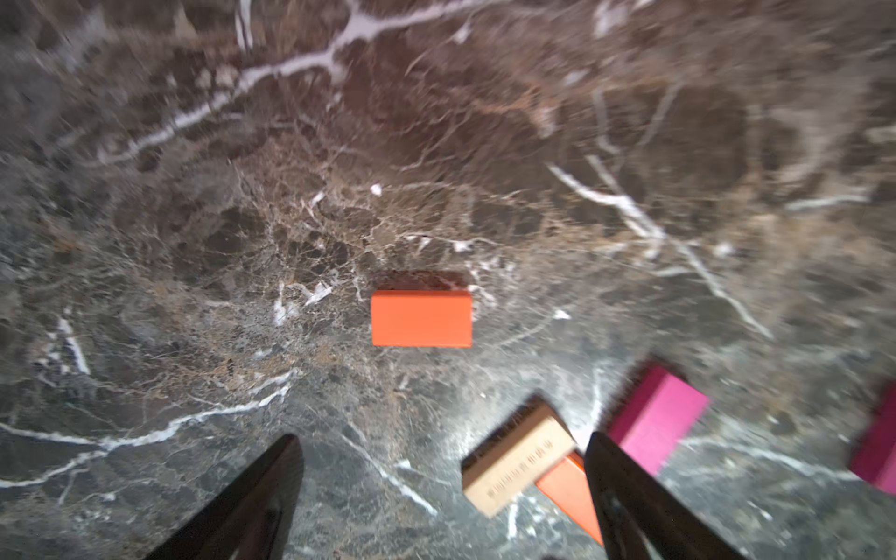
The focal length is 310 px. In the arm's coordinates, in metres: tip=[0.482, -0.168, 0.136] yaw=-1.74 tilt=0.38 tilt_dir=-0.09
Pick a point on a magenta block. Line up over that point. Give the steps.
Magenta block: at (667, 405)
Going straight down, the gripper lands at: (445, 347)
Gap right in the picture ~ 0.132 m
Gap up in the picture ~ -0.033 m
Picture right, in the arm's axes = (cos(yaw), sin(yaw)) = (cos(-1.74), sin(-1.74)) = (-0.168, -0.986)
Picture up, in the arm's axes = (-sin(yaw), cos(yaw)) = (0.986, -0.168)
Move = gap right * picture right + gap up * picture up = 0.132 * (-0.168, -0.986) + (-0.033) * (0.986, -0.168) = (-0.055, -0.125) m
New position = tip + move = (0.482, -0.168) + (-0.055, -0.125) = (0.427, -0.293) m
Distance to move = sqrt((-0.055)**2 + (-0.125)**2) = 0.137 m
Lined up to begin with (within 0.02 m)? 0.137 >= 0.02, so no
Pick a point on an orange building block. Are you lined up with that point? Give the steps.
Orange building block: at (415, 318)
Going straight down, the gripper lands at: (445, 347)
Gap right in the picture ~ -0.017 m
Gap up in the picture ~ 0.016 m
Picture right, in the arm's axes = (cos(yaw), sin(yaw)) = (cos(-1.74), sin(-1.74)) = (-0.168, -0.986)
Picture up, in the arm's axes = (-sin(yaw), cos(yaw)) = (0.986, -0.168)
Move = gap right * picture right + gap up * picture up = -0.017 * (-0.168, -0.986) + 0.016 * (0.986, -0.168) = (0.019, 0.014) m
New position = tip + move = (0.482, -0.168) + (0.019, 0.014) = (0.501, -0.154) m
Distance to move = sqrt(0.019**2 + 0.014**2) = 0.024 m
Lined up (within 0.02 m)? 0.024 >= 0.02, so no
